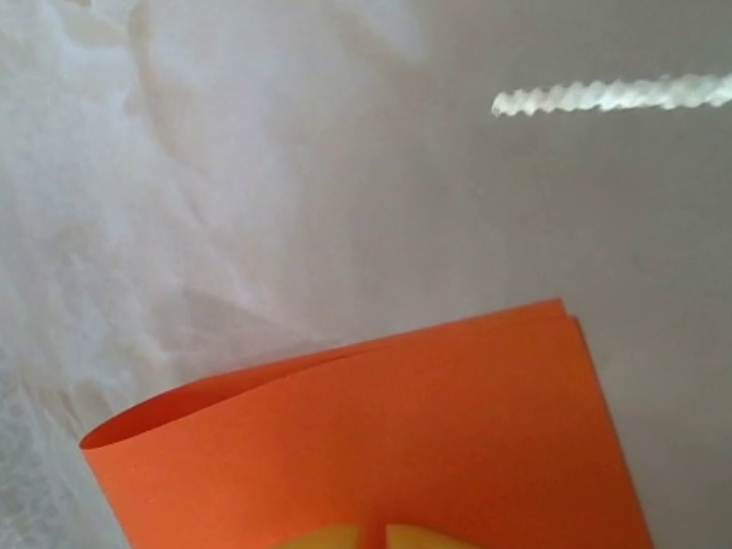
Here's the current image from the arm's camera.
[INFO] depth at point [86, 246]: 0.141 m
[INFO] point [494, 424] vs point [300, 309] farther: Point [300, 309]
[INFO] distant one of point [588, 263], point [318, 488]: Point [318, 488]
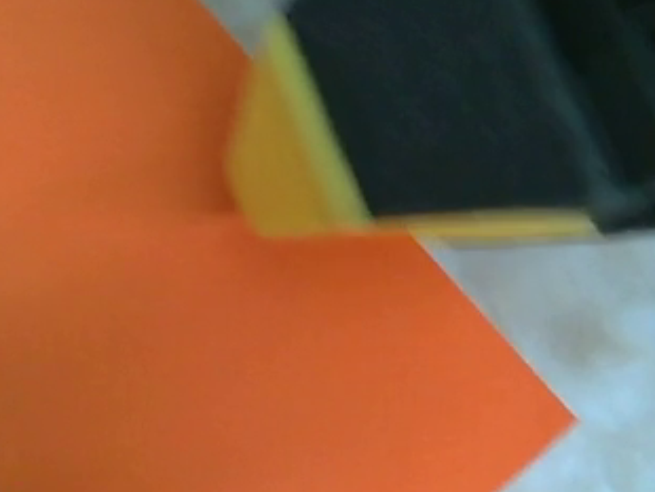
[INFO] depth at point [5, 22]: 0.180 m
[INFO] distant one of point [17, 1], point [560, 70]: Point [17, 1]
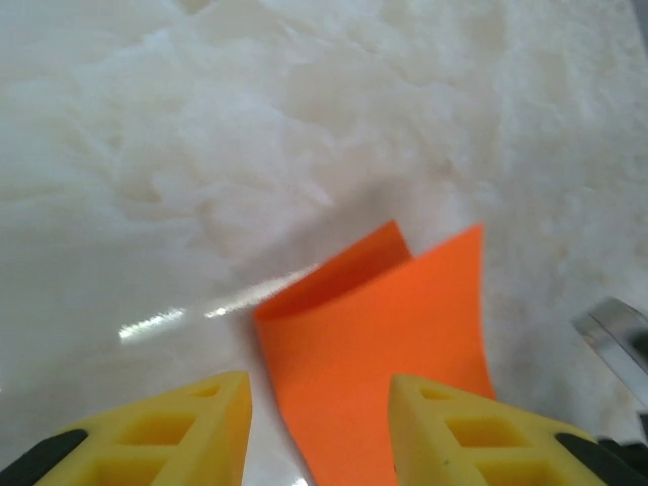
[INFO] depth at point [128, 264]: 0.124 m
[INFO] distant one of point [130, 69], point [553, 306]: Point [553, 306]
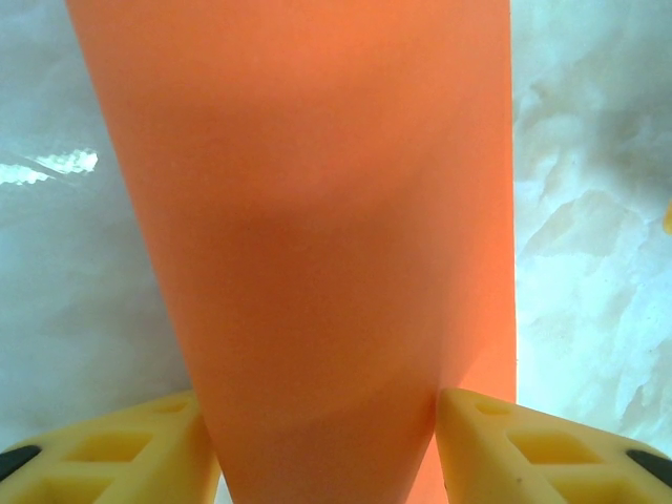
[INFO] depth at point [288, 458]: 0.082 m
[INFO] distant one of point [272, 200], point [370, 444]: Point [370, 444]
